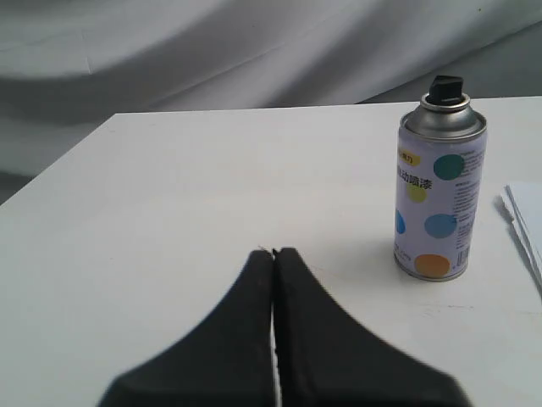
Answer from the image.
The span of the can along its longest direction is 16 centimetres.
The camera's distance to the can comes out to 30 centimetres.
